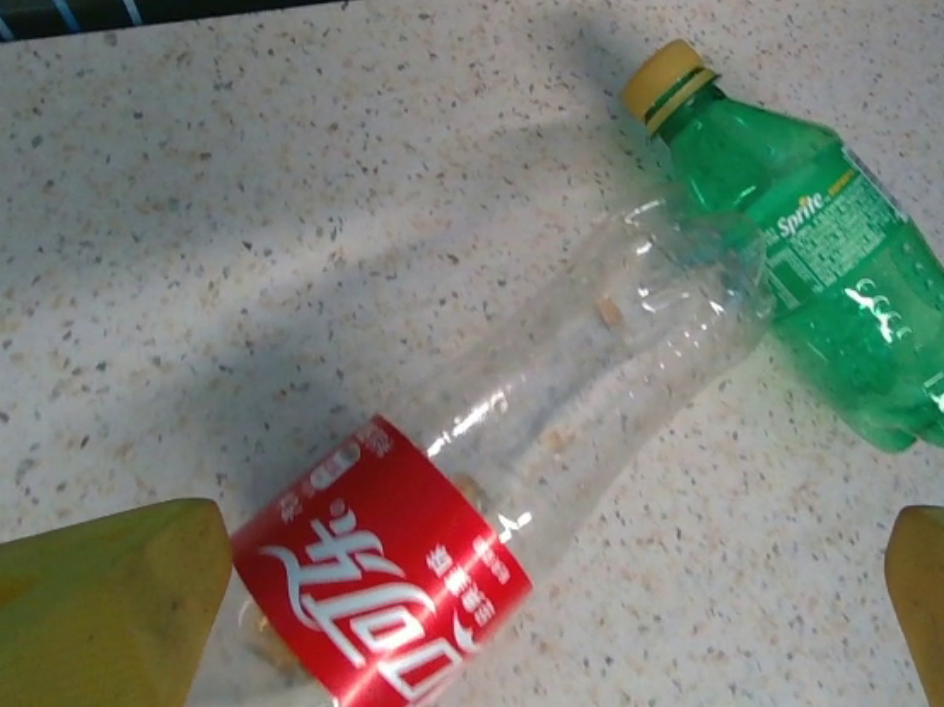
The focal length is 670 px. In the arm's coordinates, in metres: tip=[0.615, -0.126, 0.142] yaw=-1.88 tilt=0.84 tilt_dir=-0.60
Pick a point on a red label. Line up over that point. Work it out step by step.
Red label: pixel (383, 569)
Spot straight below the gripper: (476, 531)
Gap right in the image: about -0.019 m
Gap up in the image: about -0.008 m
Image right, in the arm's axes = (cos(yaw), sin(yaw)) = (cos(-1.88), sin(-1.88)) = (-0.304, -0.953)
Image up, in the arm's axes = (-sin(yaw), cos(yaw)) = (0.953, -0.304)
Move = gap right * image right + gap up * image up = -0.019 * (-0.304, -0.953) + (-0.008) * (0.953, -0.304) = (-0.002, 0.021) m
Target = tip + move = (0.615, -0.126) + (-0.002, 0.021) = (0.613, -0.105) m
Length of the move = sqrt((-0.002)^2 + 0.021^2) = 0.021 m
Lined up before the move (within 0.02 m)? 0.021 >= 0.02, so no
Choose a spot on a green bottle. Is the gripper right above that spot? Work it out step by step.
Green bottle: pixel (837, 289)
Spot straight below the gripper: (476, 531)
Gap right in the image: about 0.112 m
Gap up in the image: about 0.070 m
Image right, in the arm's axes = (cos(yaw), sin(yaw)) = (cos(-1.88), sin(-1.88)) = (-0.304, -0.953)
Image up, in the arm's axes = (-sin(yaw), cos(yaw)) = (0.953, -0.304)
Move = gap right * image right + gap up * image up = 0.112 * (-0.304, -0.953) + 0.070 * (0.953, -0.304) = (0.033, -0.128) m
Target = tip + move = (0.615, -0.126) + (0.033, -0.128) = (0.648, -0.254) m
Length of the move = sqrt(0.033^2 + (-0.128)^2) = 0.132 m
Lined up (within 0.02 m)? 0.132 >= 0.02, so no
